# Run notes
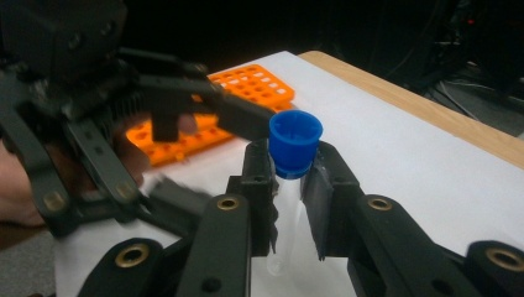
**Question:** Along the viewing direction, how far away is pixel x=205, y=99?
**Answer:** It's about 6.5 inches away.

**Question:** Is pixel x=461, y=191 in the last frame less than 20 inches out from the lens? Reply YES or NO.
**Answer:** YES

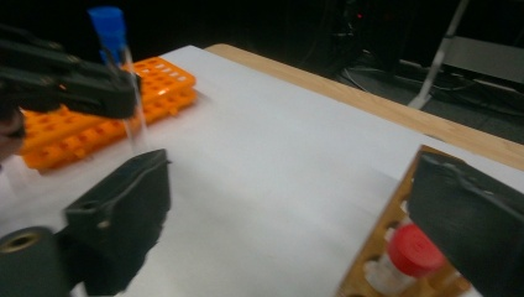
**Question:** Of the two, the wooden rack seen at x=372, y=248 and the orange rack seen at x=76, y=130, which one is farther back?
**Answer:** The orange rack, it's more distant.

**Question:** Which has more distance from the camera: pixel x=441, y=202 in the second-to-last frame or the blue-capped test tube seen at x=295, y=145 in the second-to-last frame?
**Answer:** That would be pixel x=441, y=202 in the second-to-last frame.

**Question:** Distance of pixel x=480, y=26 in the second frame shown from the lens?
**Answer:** That's 57.2 inches.

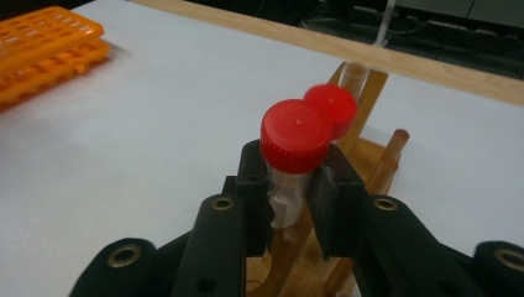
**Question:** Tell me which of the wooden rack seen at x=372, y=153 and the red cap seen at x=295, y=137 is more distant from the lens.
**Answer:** That's the wooden rack.

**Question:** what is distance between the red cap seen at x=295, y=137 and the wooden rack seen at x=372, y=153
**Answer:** Estimated: 7.4 inches.

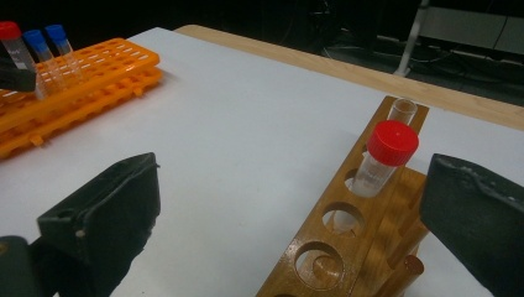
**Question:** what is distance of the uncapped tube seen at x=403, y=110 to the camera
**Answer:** The camera is 6.8 inches from the uncapped tube seen at x=403, y=110.

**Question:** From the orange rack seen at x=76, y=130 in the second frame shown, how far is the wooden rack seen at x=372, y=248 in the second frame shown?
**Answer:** Roughly 13.6 inches.

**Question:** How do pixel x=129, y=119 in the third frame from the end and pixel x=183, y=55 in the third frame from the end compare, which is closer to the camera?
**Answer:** It's pixel x=129, y=119 in the third frame from the end.

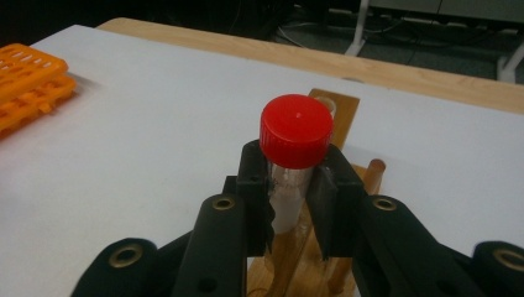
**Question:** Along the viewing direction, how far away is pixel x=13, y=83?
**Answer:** About 11.9 inches from the camera.

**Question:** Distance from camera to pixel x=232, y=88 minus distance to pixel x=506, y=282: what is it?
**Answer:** Roughly 11.9 inches farther from the camera.

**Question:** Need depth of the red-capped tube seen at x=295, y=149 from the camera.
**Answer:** 3.0 inches.

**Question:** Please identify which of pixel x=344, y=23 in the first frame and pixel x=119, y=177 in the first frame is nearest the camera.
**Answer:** Pixel x=119, y=177 in the first frame is closer.

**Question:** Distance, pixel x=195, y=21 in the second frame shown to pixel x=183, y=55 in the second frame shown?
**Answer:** Around 36.2 inches.

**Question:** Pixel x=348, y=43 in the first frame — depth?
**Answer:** 61.5 inches or so.

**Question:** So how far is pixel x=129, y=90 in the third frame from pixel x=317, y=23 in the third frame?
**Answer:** About 70.8 inches.

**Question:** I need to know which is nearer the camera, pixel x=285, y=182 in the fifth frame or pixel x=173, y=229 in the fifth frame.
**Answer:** Pixel x=285, y=182 in the fifth frame is closer.

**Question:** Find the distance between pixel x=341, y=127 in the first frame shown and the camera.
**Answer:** 16.0 inches from the camera.

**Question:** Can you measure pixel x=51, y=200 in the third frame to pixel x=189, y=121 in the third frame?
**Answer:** That's roughly 5.5 inches.

